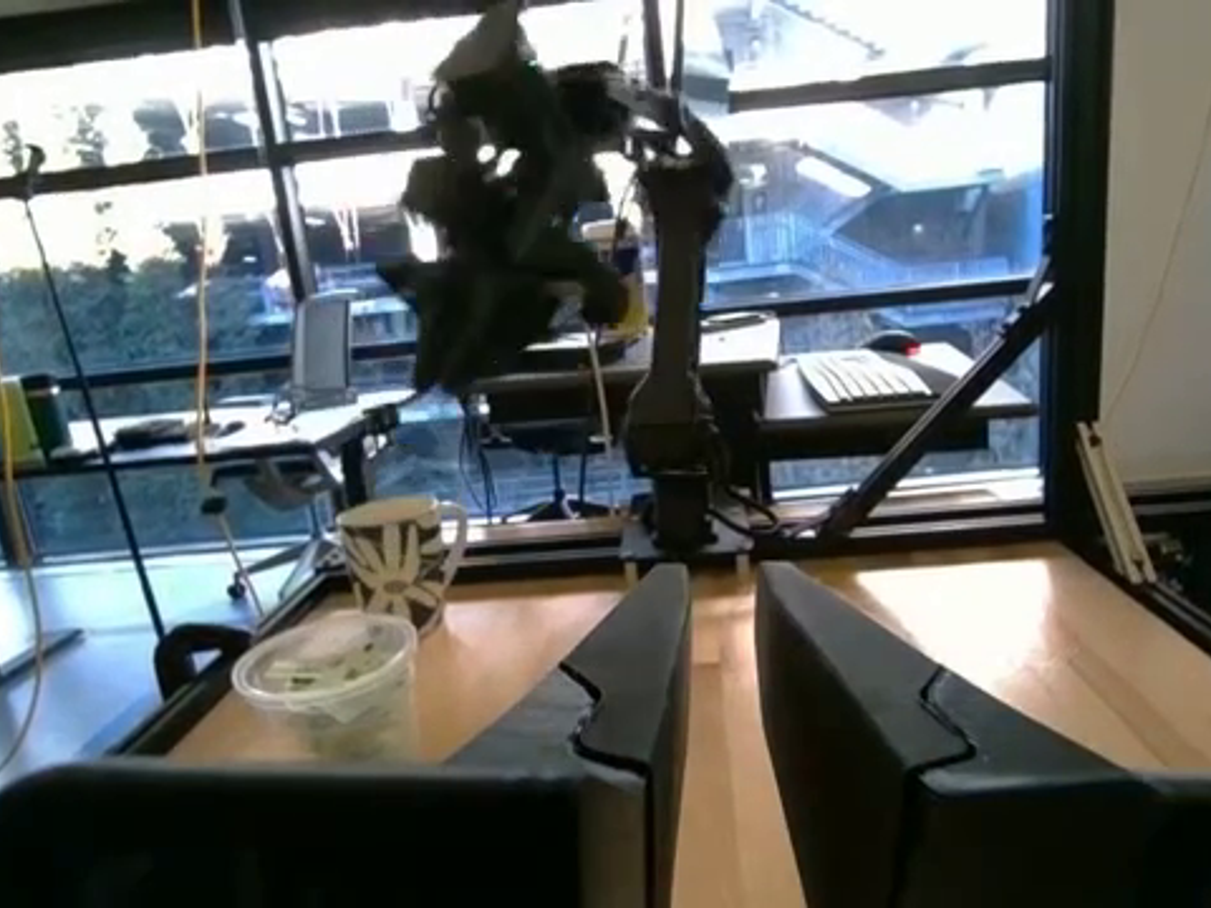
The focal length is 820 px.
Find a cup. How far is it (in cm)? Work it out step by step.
Pixel: (402, 563)
Edge pixels: (349, 564), (457, 564)
Size in the image = 457 - 349 = 108 px
True size: about 9.5 cm
Depth = focal length * true size / size in the image = 820 * 9.5 / 108 = 72.1 cm
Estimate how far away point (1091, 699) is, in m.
0.51
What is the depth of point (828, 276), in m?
3.19
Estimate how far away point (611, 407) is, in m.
1.12
